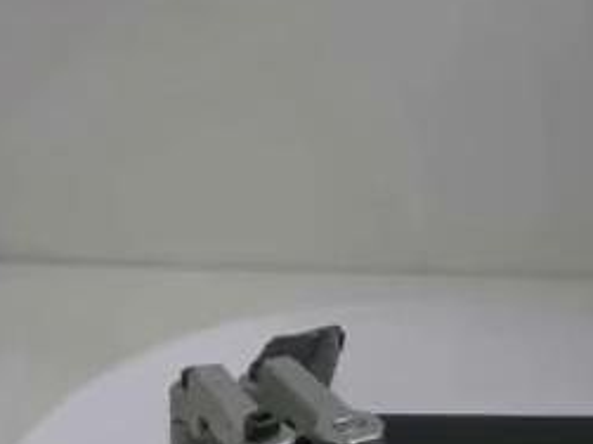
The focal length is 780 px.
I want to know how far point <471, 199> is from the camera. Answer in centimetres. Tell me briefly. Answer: About 61.8 cm.
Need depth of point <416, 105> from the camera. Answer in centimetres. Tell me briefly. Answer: 60.4 cm from the camera.
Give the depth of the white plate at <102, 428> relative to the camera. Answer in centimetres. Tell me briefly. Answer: About 36.2 cm from the camera.
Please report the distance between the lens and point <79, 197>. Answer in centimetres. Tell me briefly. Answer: 66.3 cm or so.
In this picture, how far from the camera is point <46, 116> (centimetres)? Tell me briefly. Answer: Approximately 65.0 cm.
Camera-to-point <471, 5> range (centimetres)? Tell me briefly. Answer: Estimated at 57.7 cm.
